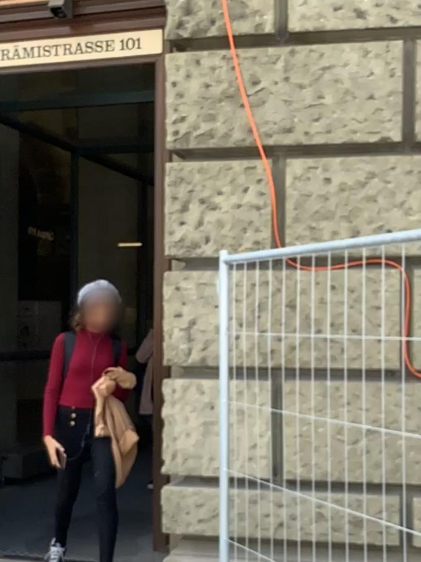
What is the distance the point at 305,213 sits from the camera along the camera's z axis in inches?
179

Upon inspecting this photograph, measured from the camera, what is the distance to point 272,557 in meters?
4.49

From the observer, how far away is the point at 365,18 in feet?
14.9

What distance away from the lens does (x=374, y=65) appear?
4.52 meters

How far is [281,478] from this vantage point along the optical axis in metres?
4.51

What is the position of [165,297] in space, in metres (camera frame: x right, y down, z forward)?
(-0.21, 0.08, 4.66)

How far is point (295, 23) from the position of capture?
4.59 meters

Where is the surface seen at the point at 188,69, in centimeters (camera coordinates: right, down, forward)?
(-10, -98, 468)

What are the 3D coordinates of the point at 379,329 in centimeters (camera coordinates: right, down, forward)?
(75, 22, 443)

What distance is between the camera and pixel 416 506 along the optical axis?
439cm

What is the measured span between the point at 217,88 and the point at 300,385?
142 centimetres

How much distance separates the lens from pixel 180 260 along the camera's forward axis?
4.64m

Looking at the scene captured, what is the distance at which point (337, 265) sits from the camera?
4.47 metres
